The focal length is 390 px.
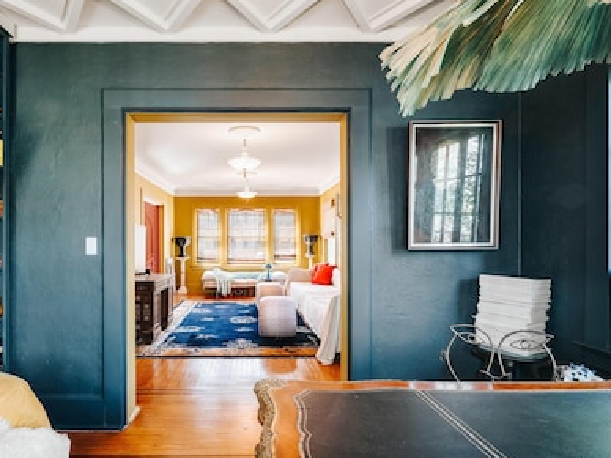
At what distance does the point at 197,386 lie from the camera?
316cm

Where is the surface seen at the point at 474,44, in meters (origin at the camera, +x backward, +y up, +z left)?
(-1.13, 0.49, -0.43)

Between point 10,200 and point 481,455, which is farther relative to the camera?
point 10,200

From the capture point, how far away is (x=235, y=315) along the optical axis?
622 centimetres

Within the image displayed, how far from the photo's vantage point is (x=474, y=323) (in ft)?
9.09

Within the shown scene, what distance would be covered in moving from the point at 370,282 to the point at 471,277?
674mm

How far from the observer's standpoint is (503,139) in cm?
282

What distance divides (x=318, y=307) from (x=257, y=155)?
8.29ft

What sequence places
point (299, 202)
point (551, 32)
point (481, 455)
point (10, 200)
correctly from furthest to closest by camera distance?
point (299, 202) > point (10, 200) > point (551, 32) > point (481, 455)

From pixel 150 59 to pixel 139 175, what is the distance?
4433 mm

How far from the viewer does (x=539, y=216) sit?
2.68 meters

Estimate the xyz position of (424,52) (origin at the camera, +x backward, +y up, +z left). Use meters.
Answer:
(-0.99, 0.42, -0.27)

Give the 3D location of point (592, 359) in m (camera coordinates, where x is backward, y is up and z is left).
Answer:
(-2.35, -0.70, -1.49)

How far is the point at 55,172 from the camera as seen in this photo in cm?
235

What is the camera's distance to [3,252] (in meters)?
2.19

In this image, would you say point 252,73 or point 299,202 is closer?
point 252,73

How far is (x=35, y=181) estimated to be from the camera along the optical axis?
232 centimetres

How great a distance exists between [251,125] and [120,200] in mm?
2338

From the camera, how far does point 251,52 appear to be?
2.56 metres

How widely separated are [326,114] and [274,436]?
7.18 ft

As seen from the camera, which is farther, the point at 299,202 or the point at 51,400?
the point at 299,202

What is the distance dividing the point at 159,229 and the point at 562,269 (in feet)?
23.5

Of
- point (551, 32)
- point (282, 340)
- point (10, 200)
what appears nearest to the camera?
point (551, 32)
